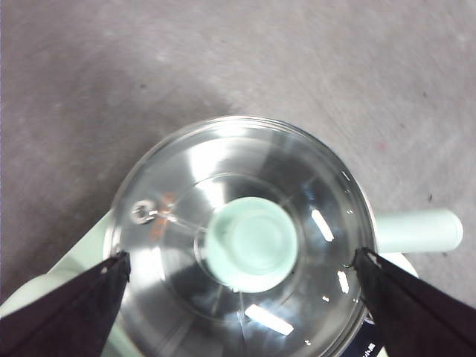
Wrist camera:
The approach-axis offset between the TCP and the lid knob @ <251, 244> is 0.029 m.
